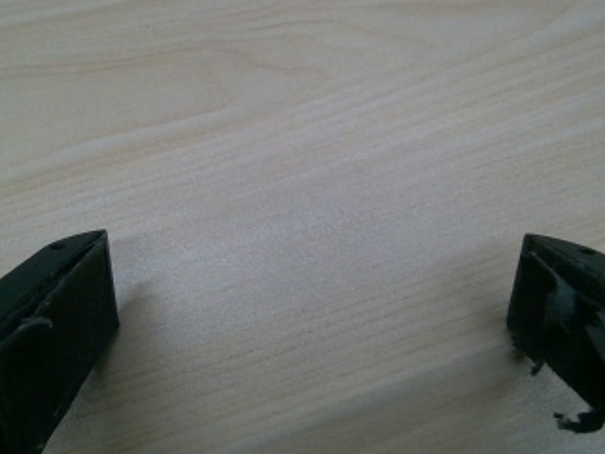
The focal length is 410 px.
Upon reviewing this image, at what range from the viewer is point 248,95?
127 millimetres

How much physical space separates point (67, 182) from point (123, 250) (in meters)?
0.029

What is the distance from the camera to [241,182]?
0.113m

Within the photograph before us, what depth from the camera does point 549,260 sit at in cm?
7.7

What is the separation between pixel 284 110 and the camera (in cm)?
12.4

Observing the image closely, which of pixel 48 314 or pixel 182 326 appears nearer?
pixel 48 314

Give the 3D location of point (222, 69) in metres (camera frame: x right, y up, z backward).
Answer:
(-0.026, 0.052, -0.132)

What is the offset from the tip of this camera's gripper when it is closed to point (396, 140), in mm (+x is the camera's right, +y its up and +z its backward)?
(25, 31, -8)

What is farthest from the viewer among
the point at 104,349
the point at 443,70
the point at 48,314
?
the point at 443,70

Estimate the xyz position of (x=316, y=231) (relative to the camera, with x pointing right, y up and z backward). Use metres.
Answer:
(0.003, -0.001, -0.107)

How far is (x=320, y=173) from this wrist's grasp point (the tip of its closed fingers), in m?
0.022

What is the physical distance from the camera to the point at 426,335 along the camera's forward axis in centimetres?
9.8

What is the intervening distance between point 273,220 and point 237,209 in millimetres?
10

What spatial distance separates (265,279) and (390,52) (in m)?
0.088

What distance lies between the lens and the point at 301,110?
0.408ft

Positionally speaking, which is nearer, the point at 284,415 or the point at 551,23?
the point at 284,415

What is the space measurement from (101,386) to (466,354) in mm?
85

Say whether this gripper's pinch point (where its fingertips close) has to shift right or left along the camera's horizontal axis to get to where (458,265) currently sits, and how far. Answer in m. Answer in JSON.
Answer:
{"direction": "right", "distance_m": 0.037}

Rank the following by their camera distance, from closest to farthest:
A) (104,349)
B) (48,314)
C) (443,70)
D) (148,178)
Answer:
(48,314), (104,349), (148,178), (443,70)

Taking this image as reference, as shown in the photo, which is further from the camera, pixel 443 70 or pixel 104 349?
pixel 443 70

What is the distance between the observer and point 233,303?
0.099 m

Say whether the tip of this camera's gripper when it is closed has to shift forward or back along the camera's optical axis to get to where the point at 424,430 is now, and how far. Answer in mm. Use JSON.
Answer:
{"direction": "back", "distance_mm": 22}

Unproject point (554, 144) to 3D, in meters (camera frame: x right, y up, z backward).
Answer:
(0.073, 0.024, -0.124)

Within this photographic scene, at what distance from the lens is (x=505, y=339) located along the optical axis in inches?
4.02

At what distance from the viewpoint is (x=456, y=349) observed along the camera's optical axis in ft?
0.320

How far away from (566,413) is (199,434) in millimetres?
81
